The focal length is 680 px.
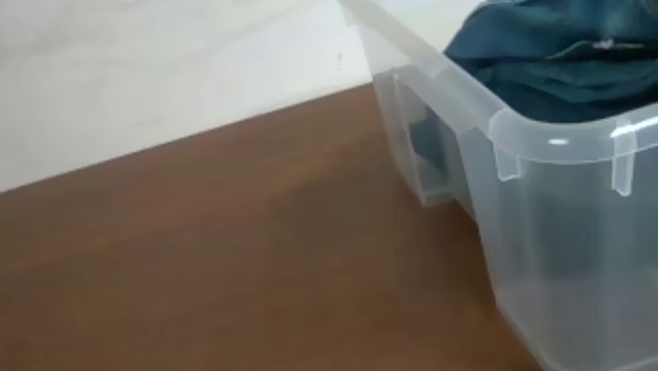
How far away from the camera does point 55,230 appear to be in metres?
0.519

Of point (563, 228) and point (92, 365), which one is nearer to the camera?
point (563, 228)

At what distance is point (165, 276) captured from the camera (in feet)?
1.426

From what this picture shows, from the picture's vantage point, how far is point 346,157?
521mm

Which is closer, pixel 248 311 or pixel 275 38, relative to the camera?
pixel 248 311

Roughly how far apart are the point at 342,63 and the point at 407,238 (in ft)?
0.837

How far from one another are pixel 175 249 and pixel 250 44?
221 mm

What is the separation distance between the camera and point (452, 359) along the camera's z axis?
328 millimetres

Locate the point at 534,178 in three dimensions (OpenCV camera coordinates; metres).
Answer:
(0.068, -0.002, 0.236)

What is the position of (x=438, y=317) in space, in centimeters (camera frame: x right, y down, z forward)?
(5.5, 6.9, 35.5)

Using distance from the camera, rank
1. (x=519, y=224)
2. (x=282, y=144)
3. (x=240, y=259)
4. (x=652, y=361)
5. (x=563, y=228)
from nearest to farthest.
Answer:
(x=563, y=228) → (x=519, y=224) → (x=652, y=361) → (x=240, y=259) → (x=282, y=144)

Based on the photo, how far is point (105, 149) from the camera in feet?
1.998

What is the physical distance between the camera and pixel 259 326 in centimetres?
37.4

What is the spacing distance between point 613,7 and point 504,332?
0.156 m

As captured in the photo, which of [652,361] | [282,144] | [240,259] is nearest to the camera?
[652,361]

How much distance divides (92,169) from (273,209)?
0.713ft

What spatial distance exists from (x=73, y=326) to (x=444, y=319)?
22.5cm

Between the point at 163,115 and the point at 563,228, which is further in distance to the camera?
the point at 163,115

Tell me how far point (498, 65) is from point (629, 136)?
151 mm

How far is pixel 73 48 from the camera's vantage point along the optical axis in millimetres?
563

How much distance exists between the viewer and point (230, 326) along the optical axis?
1.244 feet

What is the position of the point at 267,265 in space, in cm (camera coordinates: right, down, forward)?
(-4.0, 5.0, 42.2)

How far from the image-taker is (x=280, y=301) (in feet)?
1.284
